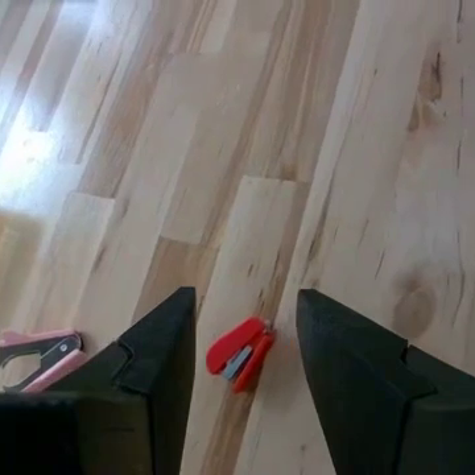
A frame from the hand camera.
Suppose someone rolled the pink stapler remover @ (41, 356) directly at the small red stapler @ (242, 352). Would it head toward the right or left of the photo?
Answer: Right
Which half of the picture would contain the pink stapler remover @ (41, 356), right or left, after a flip that keeps the top and bottom edges where they are?
Answer: Right
